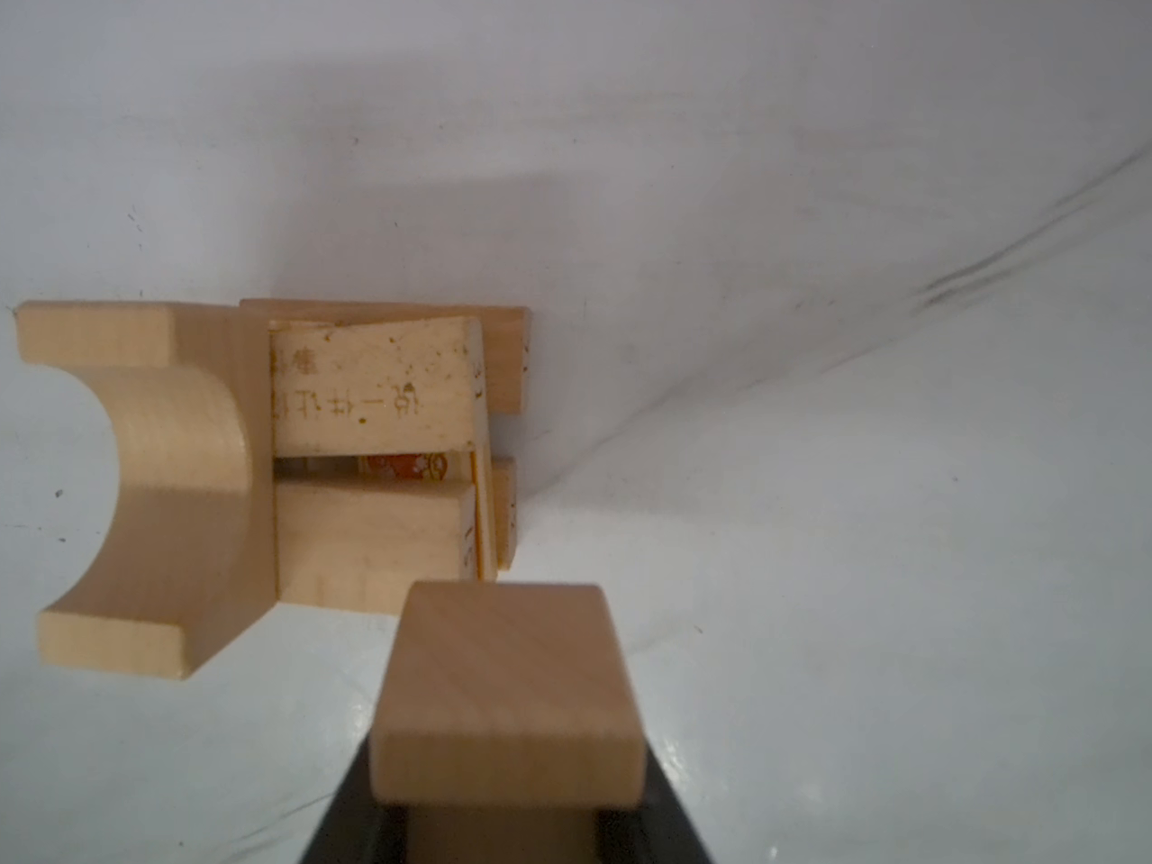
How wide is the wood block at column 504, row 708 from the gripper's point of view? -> 0.029 m
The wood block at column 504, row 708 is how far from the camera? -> 0.066 m
